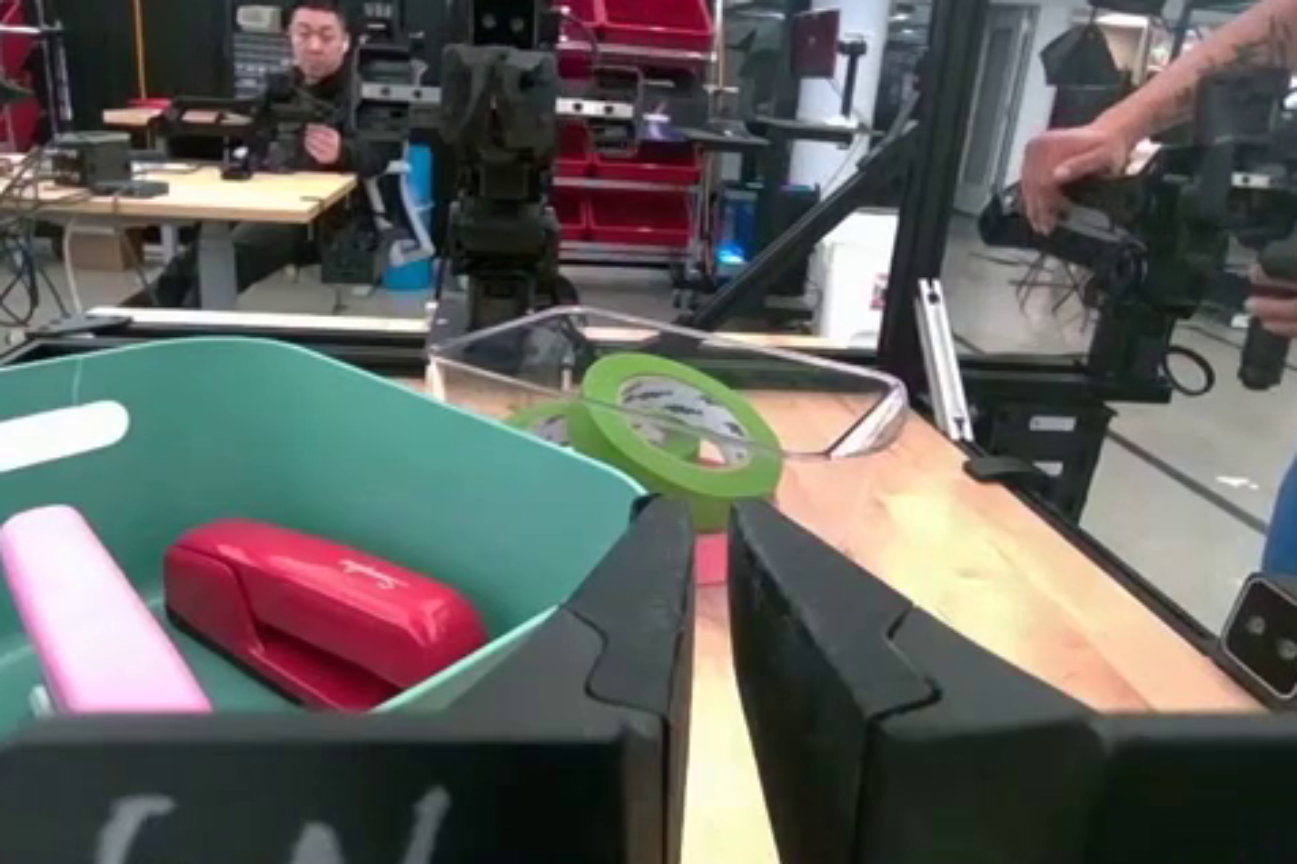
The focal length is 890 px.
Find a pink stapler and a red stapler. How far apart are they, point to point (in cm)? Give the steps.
Pink stapler: at (99, 614), depth ≈ 27.9 cm
Red stapler: at (314, 614), depth ≈ 33.5 cm
Offset across the image ≈ 5.1 cm
Depth offset = 33.5 − 27.9 = 5.6 cm
Distance = √(offset across the image² + depth offset²) = √(5.1² + 5.6²) = 7.6 cm
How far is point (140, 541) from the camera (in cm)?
40.0
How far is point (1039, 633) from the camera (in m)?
0.448
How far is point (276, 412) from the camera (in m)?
0.415
